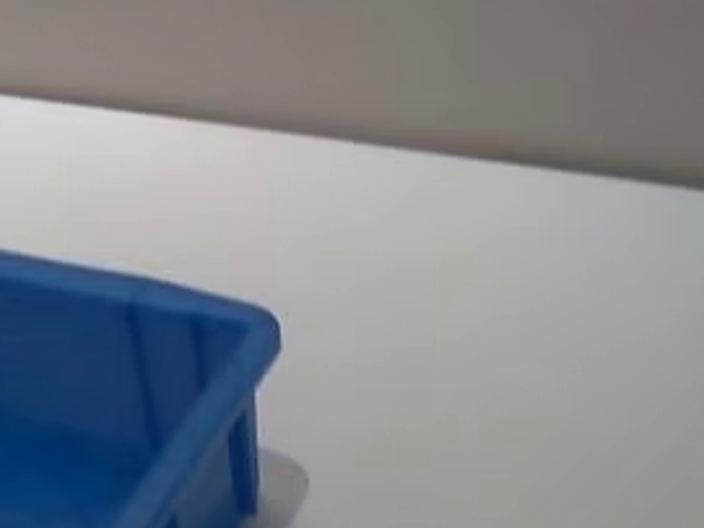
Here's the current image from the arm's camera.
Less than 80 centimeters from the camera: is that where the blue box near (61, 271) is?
Yes.
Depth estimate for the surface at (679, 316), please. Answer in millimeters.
435 millimeters.
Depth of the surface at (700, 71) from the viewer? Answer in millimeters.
491 millimeters.
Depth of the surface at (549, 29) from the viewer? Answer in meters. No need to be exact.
0.50 meters.
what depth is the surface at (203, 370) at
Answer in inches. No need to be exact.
13 inches.
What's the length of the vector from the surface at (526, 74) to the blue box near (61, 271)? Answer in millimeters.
267 millimeters.
